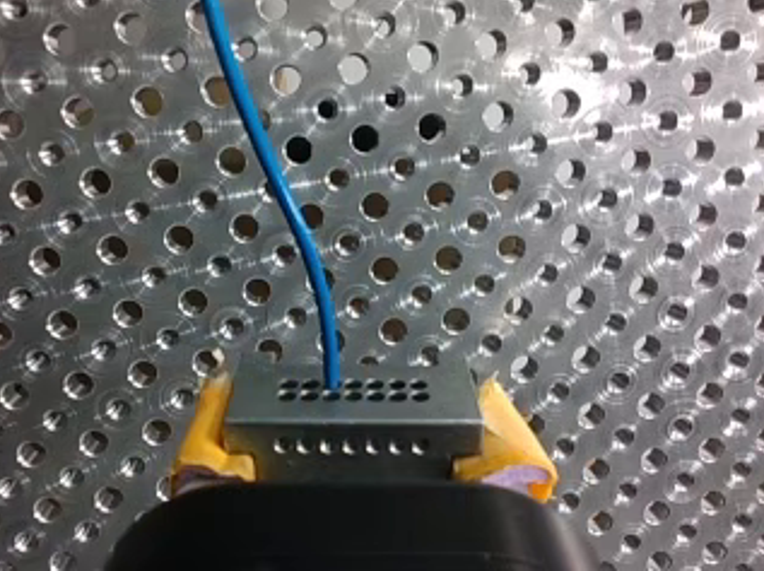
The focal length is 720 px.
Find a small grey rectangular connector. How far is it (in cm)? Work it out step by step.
Location: (384, 430)
Opposite edges: (227, 418), (480, 428)
Size in the image = √((480 - 227)² + (428 - 418)²) = 253 px
Real size ≈ 4.3 cm
Depth = focal length × real size / size in the image = 720 × 4.3 / 253 = 12.2 cm
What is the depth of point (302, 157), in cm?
21.9
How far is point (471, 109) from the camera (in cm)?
21.5
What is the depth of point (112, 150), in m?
0.212
